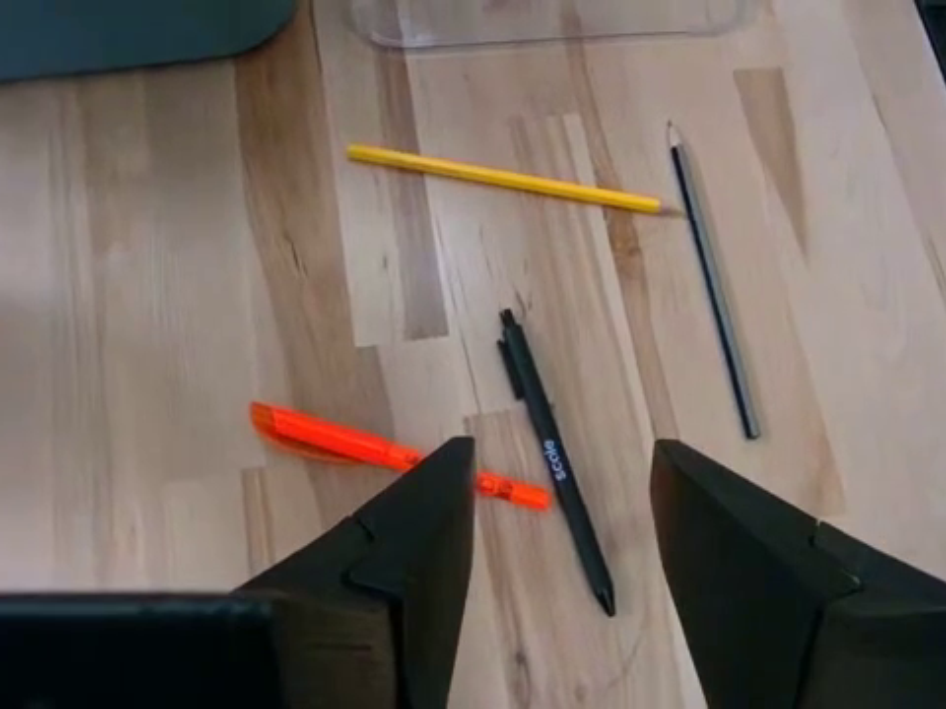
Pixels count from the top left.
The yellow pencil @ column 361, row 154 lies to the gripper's left.
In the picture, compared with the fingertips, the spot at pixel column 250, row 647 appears lower.
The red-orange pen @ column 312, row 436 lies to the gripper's left.
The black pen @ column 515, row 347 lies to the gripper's left.
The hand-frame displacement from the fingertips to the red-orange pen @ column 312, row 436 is 101 mm to the left, 72 mm down and 156 mm forward.
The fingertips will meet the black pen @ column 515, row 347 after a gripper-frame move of 11 mm to the left, 42 mm down and 190 mm forward.
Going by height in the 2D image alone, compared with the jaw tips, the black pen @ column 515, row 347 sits higher.
